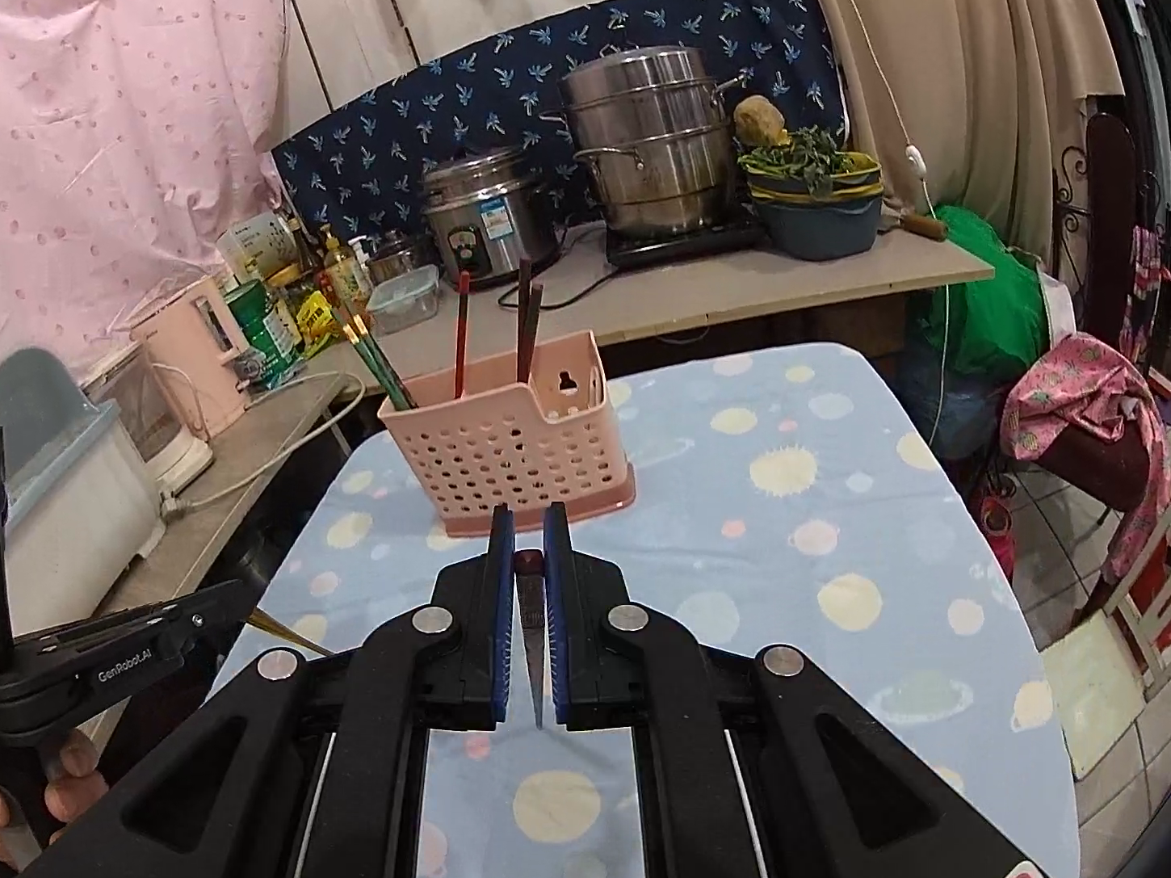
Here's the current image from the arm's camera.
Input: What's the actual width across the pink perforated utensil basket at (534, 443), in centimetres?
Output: I'd say 18.4 cm.
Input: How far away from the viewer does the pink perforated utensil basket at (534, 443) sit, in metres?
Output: It's about 0.399 m away.
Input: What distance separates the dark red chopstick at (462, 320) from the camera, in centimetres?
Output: Roughly 41.7 cm.
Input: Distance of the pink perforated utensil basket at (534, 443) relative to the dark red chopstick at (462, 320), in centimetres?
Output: Roughly 12.0 cm in a straight line.
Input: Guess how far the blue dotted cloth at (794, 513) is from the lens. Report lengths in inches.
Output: The blue dotted cloth at (794, 513) sits about 13.8 in away.
